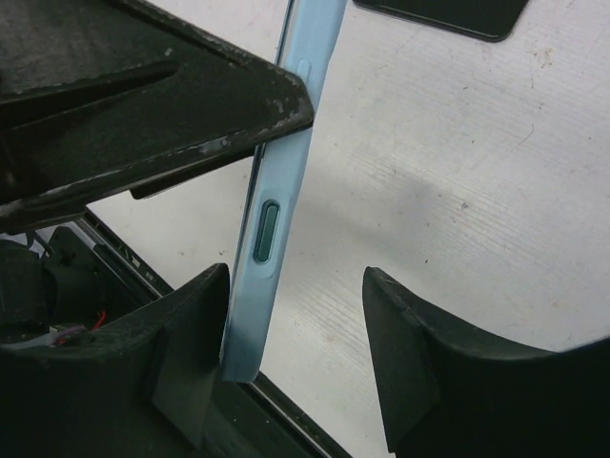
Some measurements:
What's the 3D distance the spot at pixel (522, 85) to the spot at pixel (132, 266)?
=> 41.8 cm.
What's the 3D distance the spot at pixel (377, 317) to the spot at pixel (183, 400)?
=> 6.2 cm.
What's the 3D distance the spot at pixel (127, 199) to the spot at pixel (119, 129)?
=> 38.8 cm.
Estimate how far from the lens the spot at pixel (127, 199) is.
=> 44.2 cm.
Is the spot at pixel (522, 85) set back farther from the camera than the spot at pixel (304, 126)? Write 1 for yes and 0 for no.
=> 1
